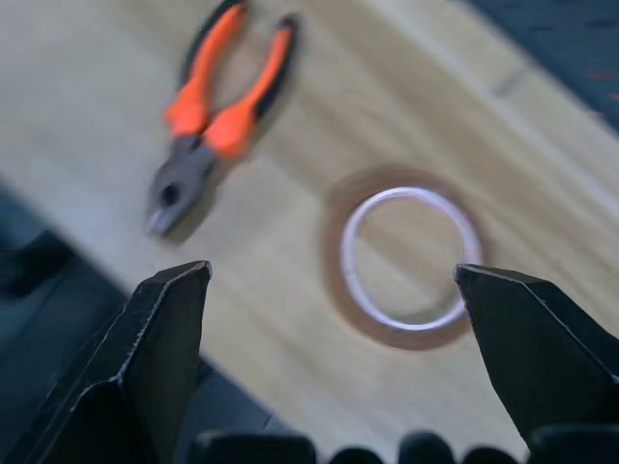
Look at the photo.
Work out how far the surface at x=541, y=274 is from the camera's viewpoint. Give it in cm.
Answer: 22.7 cm.
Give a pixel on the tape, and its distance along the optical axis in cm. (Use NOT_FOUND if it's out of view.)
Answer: x=403, y=253, 21.3 cm
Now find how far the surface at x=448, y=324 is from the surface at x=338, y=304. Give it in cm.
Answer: 6.4 cm.
